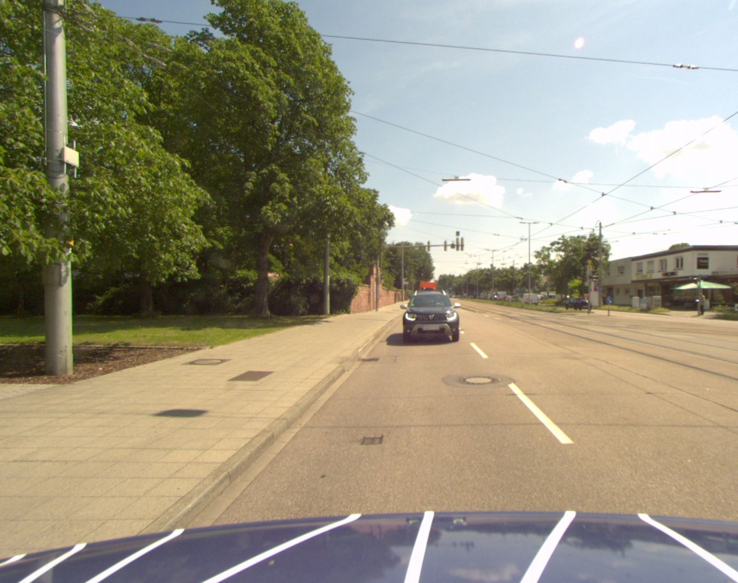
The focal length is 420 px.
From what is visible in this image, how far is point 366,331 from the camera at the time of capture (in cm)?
1712

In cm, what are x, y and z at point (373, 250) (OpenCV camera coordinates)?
(146, -762, 8010)

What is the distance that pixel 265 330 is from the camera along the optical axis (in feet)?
55.7

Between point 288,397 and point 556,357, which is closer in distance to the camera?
point 288,397

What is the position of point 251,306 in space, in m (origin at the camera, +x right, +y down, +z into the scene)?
(-6.71, 0.94, 26.15)

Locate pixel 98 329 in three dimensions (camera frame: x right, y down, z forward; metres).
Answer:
(-10.02, 1.48, 17.54)

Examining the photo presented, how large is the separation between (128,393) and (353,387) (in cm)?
356

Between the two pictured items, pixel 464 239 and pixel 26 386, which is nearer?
pixel 26 386

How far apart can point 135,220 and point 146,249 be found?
0.69 meters

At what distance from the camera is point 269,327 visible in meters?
18.3

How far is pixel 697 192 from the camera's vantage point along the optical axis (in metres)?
21.1

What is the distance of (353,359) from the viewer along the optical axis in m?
10.3

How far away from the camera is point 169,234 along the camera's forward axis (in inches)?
378

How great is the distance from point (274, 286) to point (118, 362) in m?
16.4

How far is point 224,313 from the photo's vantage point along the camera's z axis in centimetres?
2596

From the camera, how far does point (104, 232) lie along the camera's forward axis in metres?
8.74

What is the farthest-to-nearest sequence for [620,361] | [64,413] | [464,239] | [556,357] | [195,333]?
[464,239], [195,333], [556,357], [620,361], [64,413]

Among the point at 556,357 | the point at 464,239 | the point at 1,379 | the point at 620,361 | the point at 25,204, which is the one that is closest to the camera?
the point at 25,204

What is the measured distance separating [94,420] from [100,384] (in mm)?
2919

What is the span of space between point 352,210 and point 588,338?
10.8 metres

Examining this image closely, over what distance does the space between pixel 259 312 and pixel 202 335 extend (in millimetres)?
5774

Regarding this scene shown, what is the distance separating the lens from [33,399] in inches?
281
